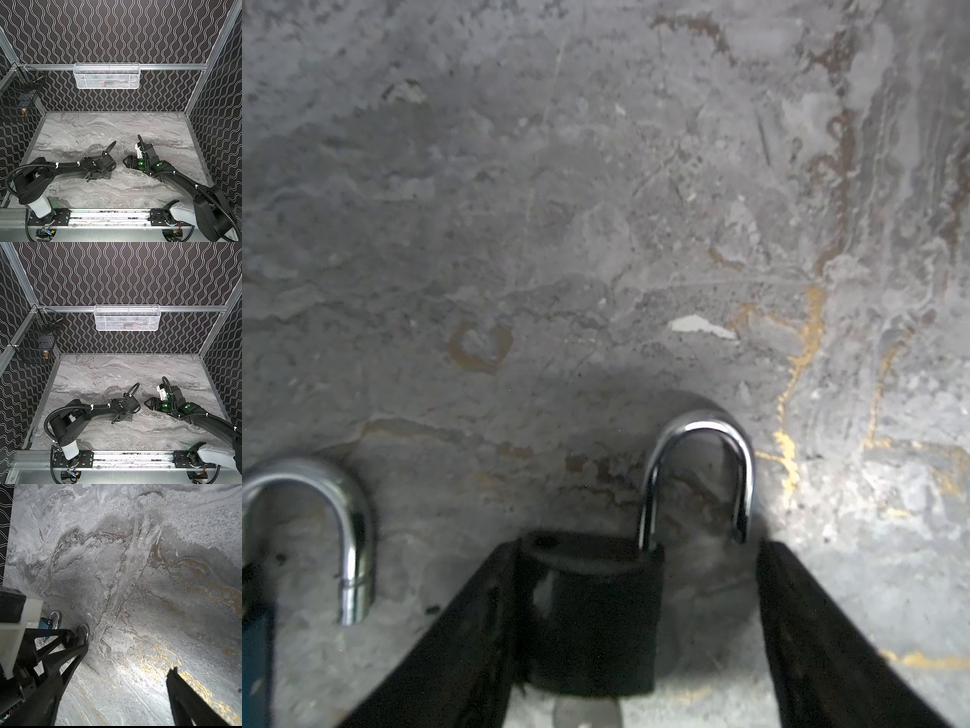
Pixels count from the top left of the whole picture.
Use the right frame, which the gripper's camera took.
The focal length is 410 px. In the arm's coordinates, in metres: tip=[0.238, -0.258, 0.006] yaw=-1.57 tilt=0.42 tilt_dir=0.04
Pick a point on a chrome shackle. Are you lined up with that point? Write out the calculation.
Chrome shackle: pixel (700, 423)
Where the gripper would land: (639, 576)
Gap right in the image ≈ 0.014 m
Gap up in the image ≈ 0.033 m
Image right, in the arm's axes = (cos(yaw), sin(yaw)) = (cos(-1.57), sin(-1.57)) = (0.001, -1.000)
Image up, in the arm's axes = (-sin(yaw), cos(yaw)) = (1.000, 0.001)
Move = gap right · image right + gap up · image up = 0.014 · (0.001, -1.000) + 0.033 · (1.000, 0.001) = (0.033, -0.014) m
Target = tip + move = (0.238, -0.258) + (0.033, -0.014) = (0.271, -0.272) m
Length of the move = √(0.033² + (-0.014)²) = 0.036 m
Lined up (within 0.02 m)? 0.036 ≥ 0.02, so no
